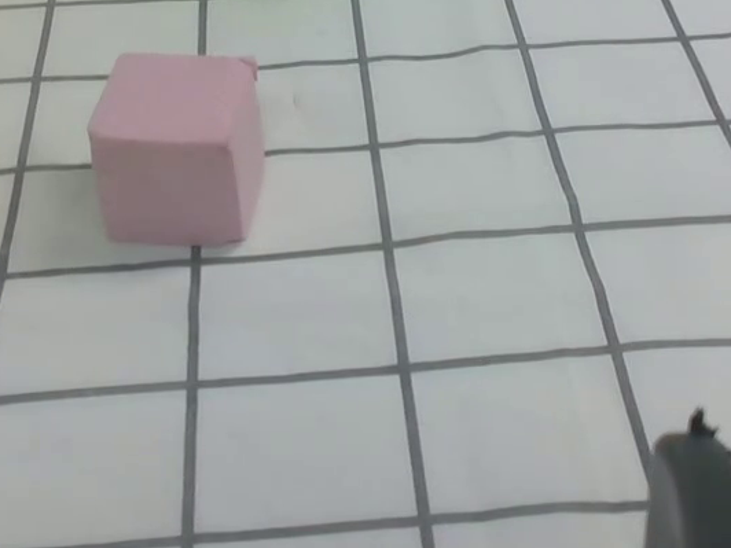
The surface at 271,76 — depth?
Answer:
Approximately 36.2cm.
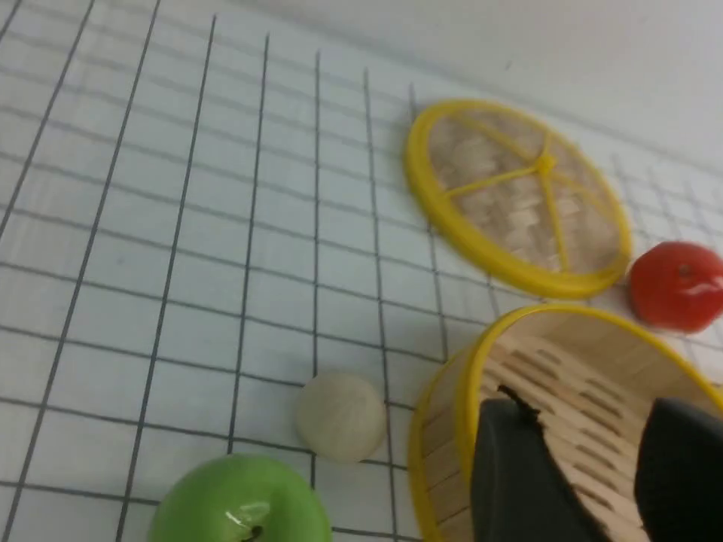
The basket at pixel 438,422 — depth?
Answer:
Approximately 39.5cm.
